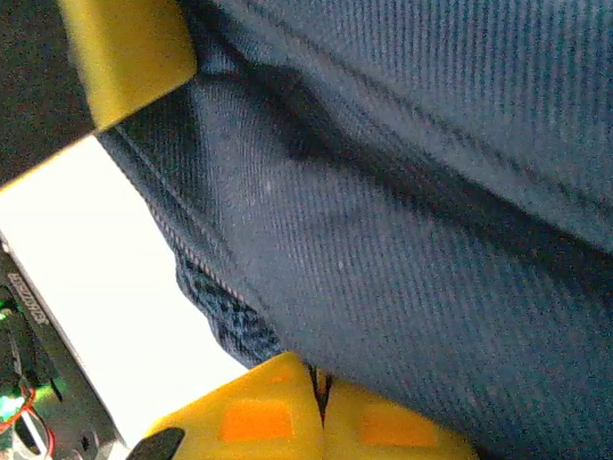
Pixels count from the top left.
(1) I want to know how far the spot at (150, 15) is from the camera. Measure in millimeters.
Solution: 74 mm.
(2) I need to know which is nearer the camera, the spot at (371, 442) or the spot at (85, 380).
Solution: The spot at (371, 442).
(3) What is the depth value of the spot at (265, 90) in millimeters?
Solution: 79 mm.
